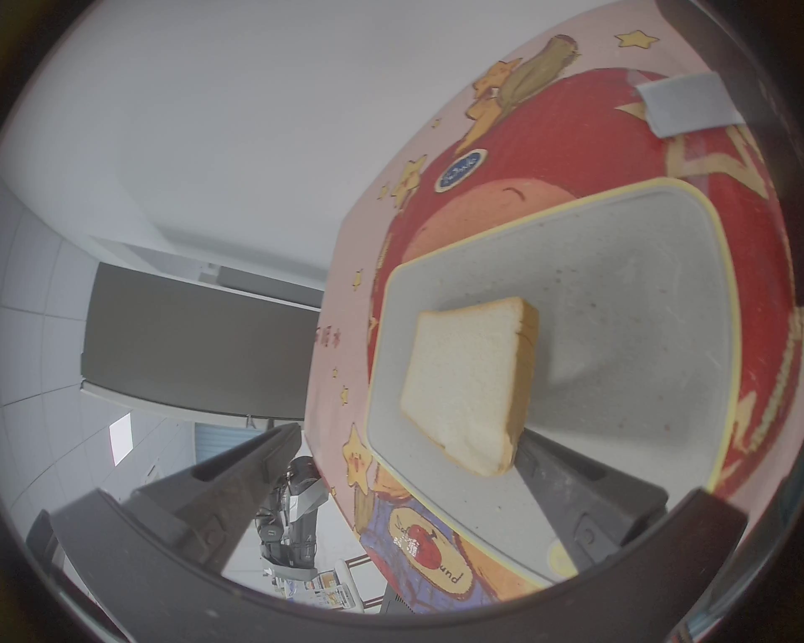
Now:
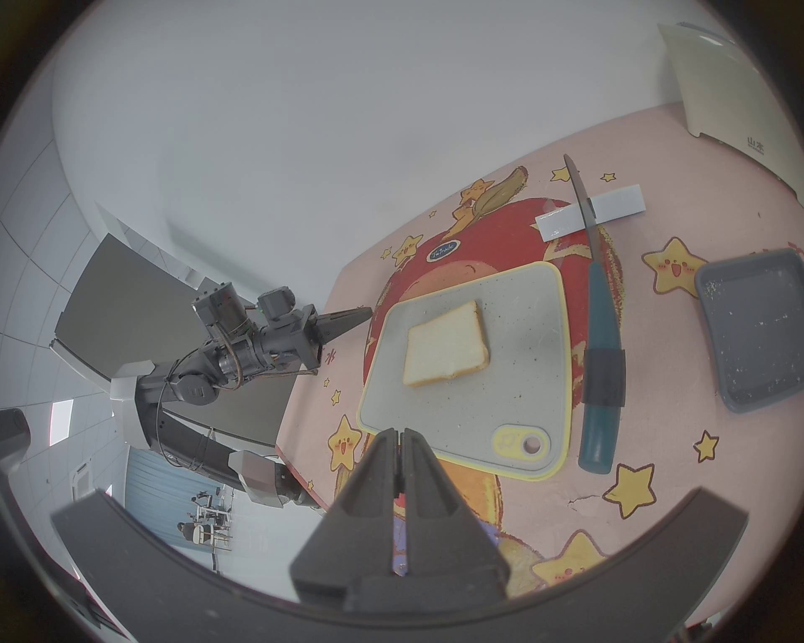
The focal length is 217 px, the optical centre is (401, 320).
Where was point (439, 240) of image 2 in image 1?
[450, 156]
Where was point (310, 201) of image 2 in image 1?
[277, 152]
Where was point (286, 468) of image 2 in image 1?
[312, 461]
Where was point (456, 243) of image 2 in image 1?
[480, 153]
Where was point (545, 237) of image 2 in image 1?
[659, 130]
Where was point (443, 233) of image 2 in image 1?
[456, 144]
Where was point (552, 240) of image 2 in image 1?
[674, 138]
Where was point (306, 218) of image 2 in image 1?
[282, 173]
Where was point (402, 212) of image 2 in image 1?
[394, 132]
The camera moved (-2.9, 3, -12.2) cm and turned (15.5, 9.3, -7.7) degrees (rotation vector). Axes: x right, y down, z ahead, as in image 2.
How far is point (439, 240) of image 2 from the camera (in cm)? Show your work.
Same point in image 1: (450, 156)
Lens distortion: too large to triangulate
Estimated depth ~ 36.2 cm
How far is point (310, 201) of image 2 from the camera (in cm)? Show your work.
Same point in image 1: (277, 152)
Lens distortion: too large to triangulate
Estimated depth ~ 49.8 cm
